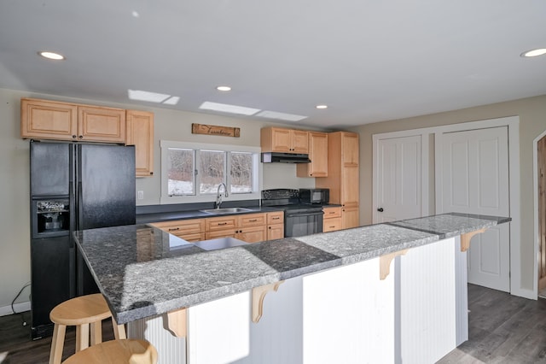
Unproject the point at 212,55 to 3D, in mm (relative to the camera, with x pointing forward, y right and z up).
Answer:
(2357, -459, 947)

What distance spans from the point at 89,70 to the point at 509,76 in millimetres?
3708

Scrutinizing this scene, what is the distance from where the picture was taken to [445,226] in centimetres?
209

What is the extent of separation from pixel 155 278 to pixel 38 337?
2639 millimetres

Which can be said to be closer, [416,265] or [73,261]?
[416,265]

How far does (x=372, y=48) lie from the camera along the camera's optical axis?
7.25 feet

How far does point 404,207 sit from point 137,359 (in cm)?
455

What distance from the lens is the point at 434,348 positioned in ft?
7.49

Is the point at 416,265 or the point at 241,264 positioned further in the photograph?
the point at 416,265

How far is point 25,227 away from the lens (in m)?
3.33

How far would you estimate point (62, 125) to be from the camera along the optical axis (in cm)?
317

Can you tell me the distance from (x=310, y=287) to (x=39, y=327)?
2.72 meters

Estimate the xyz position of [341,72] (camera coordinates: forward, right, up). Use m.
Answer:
(2.71, 0.59, 0.95)

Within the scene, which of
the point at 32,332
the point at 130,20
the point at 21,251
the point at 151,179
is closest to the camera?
the point at 130,20

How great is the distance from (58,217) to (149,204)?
1.16 meters

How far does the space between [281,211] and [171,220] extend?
1628 millimetres

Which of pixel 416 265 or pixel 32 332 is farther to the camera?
pixel 32 332

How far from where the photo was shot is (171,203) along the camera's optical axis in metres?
4.19

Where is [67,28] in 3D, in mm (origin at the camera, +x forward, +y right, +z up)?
(1916, -1255, 937)

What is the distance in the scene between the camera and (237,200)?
4.80 m

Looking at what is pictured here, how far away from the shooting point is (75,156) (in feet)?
9.71

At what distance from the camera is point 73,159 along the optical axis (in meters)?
2.95

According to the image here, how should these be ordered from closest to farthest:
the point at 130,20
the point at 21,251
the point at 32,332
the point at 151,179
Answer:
the point at 130,20
the point at 32,332
the point at 21,251
the point at 151,179
